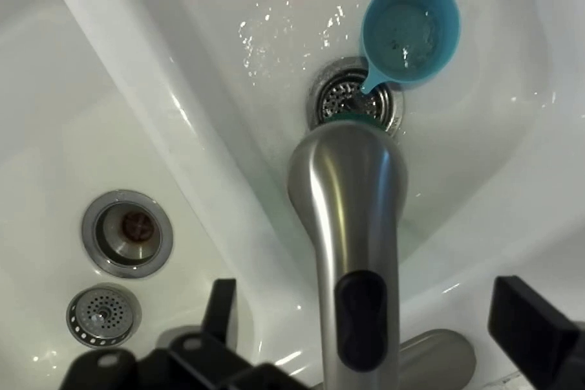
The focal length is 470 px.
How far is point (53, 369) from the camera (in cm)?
61.7
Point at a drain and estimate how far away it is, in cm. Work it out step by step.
Location: (334, 99)
Opposite edges: (309, 91), (403, 98)
Apparent size = sqrt((403 - 309)^2 + (98 - 91)^2) = 94 px
Real size ≈ 10.9 cm
Depth = focal length * real size / apparent size = 470 * 10.9 / 94 = 54.5 cm
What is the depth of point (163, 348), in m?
0.12
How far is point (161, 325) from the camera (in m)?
0.62
